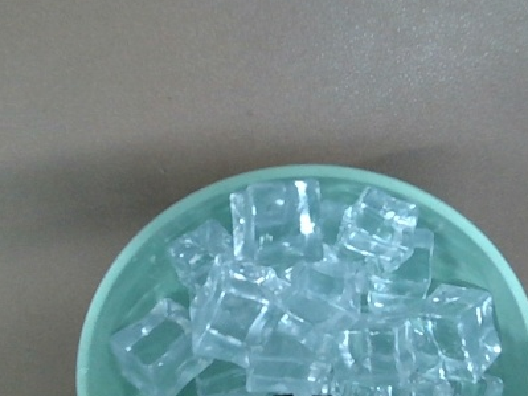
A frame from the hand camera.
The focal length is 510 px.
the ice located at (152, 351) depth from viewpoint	16.4 centimetres
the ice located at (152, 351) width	2.4 centimetres
